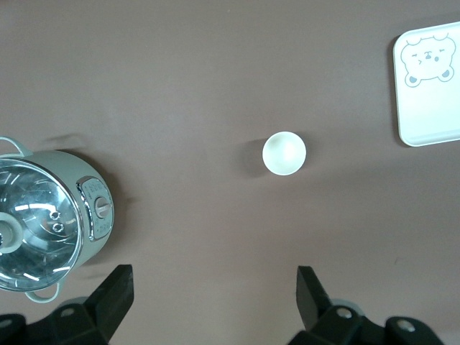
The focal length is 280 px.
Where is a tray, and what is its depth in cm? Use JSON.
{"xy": [425, 54], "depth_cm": 53.6}
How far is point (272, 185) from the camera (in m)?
0.588
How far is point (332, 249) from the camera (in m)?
0.604
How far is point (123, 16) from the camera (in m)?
0.546
